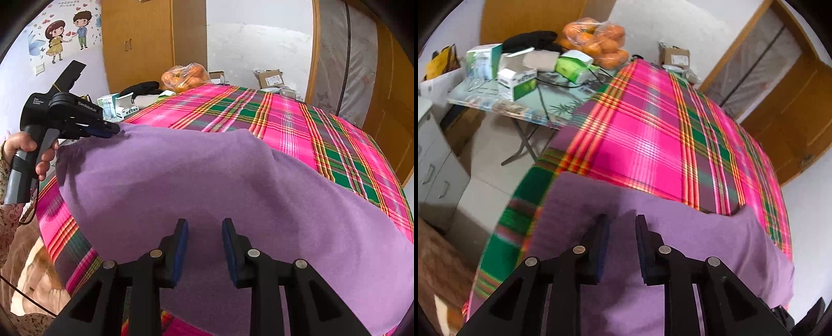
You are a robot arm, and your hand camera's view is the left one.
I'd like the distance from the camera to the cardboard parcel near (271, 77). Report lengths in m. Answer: 0.991 metres
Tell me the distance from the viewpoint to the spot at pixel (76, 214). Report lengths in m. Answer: 0.138 metres
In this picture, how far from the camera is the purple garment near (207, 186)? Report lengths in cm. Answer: 16.3 centimetres
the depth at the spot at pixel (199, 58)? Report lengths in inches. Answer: 42.6 inches
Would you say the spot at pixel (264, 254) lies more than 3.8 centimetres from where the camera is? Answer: yes
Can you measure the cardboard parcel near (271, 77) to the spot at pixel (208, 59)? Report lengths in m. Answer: 0.644 metres
